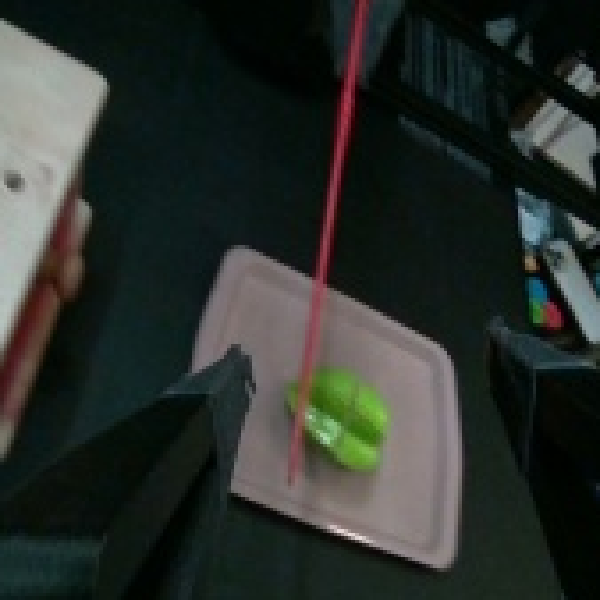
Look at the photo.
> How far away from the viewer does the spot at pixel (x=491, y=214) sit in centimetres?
About 65.4 centimeters.
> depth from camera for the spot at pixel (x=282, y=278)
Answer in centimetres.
About 47.7 centimeters.
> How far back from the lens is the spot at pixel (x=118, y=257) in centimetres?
About 43.1 centimeters.
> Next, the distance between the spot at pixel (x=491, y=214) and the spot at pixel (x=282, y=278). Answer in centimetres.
About 30.9 centimeters.
